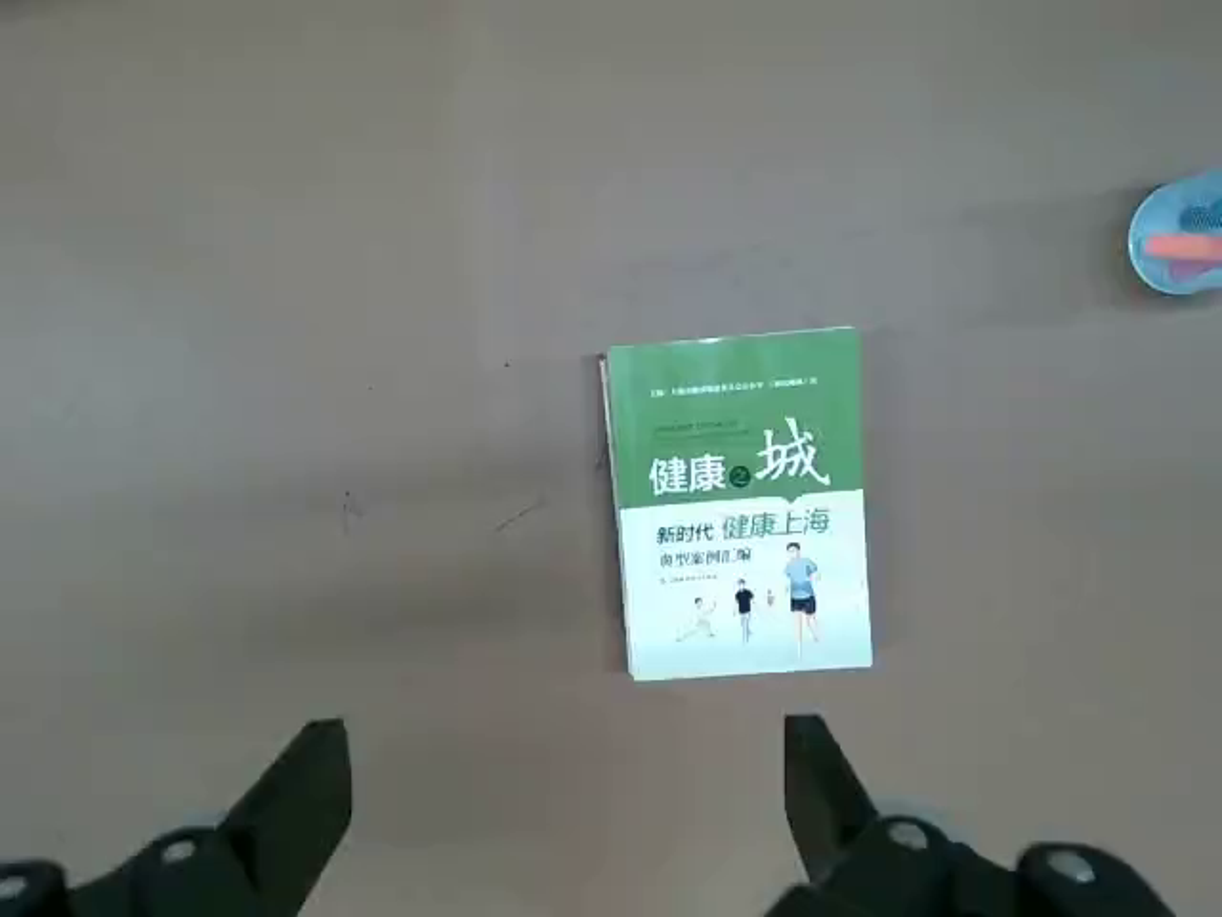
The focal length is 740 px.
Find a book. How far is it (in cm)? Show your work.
Position in the image: (732, 430)
Edge pixels: (729, 339), (750, 673)
Size in the image = √((750 − 729)² + (673 − 339)²) = 335 px
True size ≈ 23.8 cm
Depth = focal length × true size / size in the image = 740 × 23.8 / 335 = 52.6 cm
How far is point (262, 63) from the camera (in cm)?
52.8
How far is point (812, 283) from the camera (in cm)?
54.5
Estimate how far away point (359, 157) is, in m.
0.54
